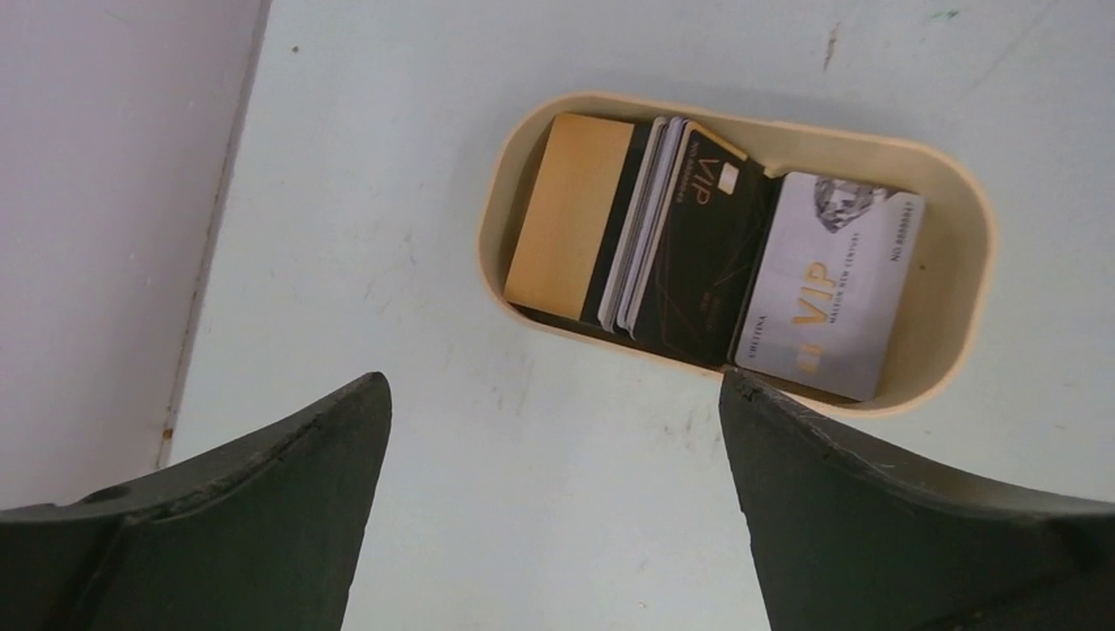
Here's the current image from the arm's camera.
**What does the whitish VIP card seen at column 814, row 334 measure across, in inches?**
2.1in

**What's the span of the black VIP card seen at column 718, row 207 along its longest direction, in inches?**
3.5in

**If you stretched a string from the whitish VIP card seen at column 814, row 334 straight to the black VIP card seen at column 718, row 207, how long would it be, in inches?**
2.5in

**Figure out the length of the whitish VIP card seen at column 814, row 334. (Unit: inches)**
3.4in

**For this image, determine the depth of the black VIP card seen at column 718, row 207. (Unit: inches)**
9.1in

